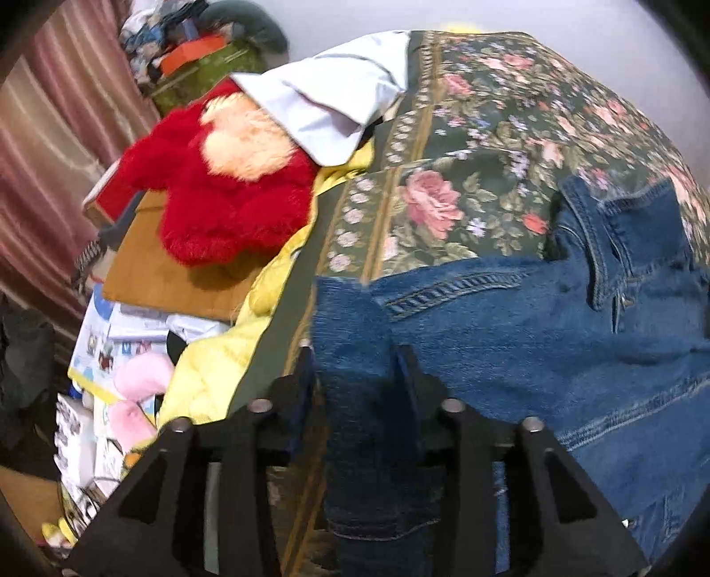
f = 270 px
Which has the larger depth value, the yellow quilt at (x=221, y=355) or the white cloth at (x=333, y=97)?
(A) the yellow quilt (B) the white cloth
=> (B) the white cloth
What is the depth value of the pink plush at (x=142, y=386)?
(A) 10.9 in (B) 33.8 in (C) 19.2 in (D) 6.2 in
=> (A) 10.9 in
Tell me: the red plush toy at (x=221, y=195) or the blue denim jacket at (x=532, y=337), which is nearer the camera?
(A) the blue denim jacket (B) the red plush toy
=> (A) the blue denim jacket
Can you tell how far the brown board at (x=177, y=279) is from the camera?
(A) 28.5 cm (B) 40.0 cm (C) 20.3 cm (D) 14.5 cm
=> (A) 28.5 cm
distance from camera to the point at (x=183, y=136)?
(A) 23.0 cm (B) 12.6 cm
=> (A) 23.0 cm
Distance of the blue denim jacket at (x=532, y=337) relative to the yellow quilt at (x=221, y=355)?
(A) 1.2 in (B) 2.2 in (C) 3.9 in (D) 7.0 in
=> (D) 7.0 in
